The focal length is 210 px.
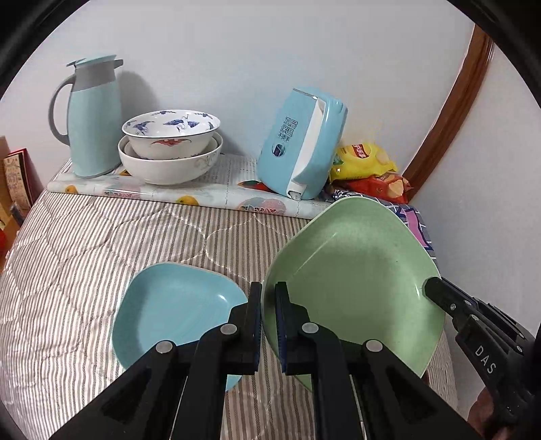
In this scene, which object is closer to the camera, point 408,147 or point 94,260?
point 94,260

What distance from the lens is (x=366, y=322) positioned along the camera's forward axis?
0.446 feet

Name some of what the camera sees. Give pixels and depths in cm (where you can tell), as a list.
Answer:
- patterned mat (216, 193): 32.4 cm
- blue thermos jug (91, 118)
- light blue plate (176, 311): 21.4 cm
- green squarish plate (352, 281): 14.6 cm

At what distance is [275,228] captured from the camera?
34.6 centimetres

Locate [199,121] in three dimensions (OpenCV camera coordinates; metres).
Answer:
(-0.137, -0.231, 0.360)

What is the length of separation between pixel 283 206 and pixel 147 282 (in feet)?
0.79

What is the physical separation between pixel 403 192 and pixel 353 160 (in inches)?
5.37

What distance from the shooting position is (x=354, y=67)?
1.047 ft

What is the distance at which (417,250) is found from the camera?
14.3cm

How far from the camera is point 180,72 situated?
0.975ft

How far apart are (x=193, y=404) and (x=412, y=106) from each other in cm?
66.9

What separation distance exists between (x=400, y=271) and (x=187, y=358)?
6.73 inches

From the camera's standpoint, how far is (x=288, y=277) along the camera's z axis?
135 millimetres

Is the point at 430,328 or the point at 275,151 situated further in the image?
the point at 275,151

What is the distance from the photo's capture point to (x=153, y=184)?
305mm

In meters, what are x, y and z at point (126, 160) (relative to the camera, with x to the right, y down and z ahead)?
(-0.215, -0.115, 0.250)

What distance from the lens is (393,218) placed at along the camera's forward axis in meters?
0.15

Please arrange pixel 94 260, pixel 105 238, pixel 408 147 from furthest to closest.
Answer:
pixel 408 147
pixel 105 238
pixel 94 260
